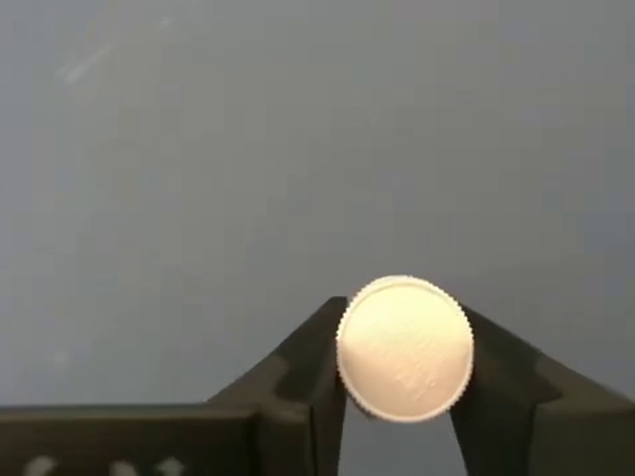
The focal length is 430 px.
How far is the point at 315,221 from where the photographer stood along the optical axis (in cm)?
14.5

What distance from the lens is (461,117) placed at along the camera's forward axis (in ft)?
0.495

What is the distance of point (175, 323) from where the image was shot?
0.139m

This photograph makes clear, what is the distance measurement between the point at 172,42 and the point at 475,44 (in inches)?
4.29

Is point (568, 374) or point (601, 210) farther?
point (601, 210)

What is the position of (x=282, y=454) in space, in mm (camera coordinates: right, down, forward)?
(-3, 21, 42)

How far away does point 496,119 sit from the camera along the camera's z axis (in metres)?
0.151

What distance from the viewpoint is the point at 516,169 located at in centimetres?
14.8

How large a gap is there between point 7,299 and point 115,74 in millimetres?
80

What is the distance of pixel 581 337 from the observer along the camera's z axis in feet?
0.459

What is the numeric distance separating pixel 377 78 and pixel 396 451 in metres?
0.127

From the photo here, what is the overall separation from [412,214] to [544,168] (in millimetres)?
53

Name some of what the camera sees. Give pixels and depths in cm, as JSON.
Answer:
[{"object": "white-capped bottle", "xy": [405, 349], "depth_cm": 7.4}]

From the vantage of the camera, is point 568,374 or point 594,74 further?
point 594,74

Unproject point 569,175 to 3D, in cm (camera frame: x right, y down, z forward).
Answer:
(9.2, -2.3, 14.8)

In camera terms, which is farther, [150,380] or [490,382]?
[150,380]

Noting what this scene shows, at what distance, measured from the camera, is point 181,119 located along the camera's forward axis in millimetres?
149

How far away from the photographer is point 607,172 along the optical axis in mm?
149
